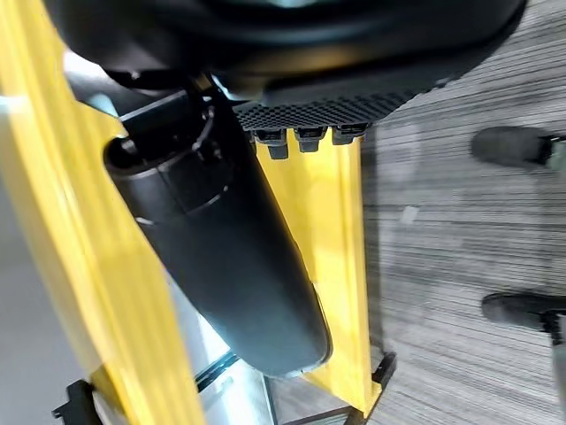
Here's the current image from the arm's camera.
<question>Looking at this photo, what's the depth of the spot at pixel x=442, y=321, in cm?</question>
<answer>around 65.3 cm</answer>
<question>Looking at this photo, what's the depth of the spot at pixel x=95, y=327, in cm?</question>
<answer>around 24.3 cm</answer>
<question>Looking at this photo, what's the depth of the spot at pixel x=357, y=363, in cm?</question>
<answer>around 59.9 cm</answer>
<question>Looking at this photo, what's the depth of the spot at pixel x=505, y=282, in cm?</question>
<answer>around 55.1 cm</answer>
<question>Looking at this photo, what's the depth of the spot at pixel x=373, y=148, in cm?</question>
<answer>around 65.1 cm</answer>
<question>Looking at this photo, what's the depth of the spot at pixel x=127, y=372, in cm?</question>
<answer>around 23.4 cm</answer>
